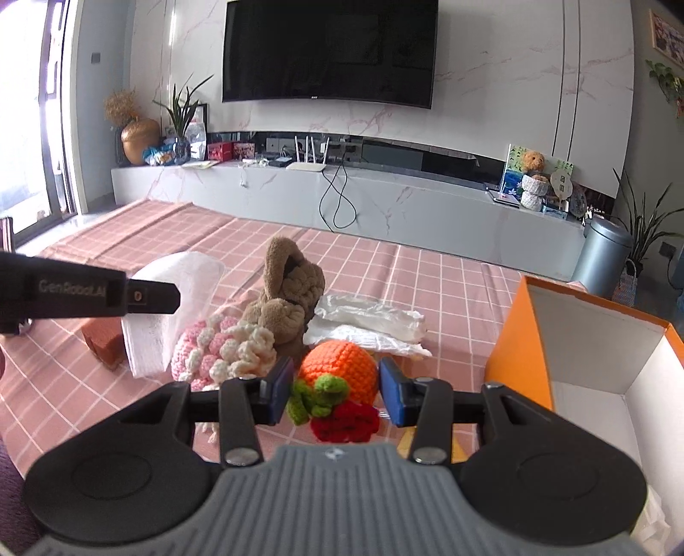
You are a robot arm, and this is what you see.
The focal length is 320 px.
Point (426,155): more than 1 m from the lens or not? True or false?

true

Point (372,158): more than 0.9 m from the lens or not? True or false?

true

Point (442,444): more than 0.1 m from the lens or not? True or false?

false

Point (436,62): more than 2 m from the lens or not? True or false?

false

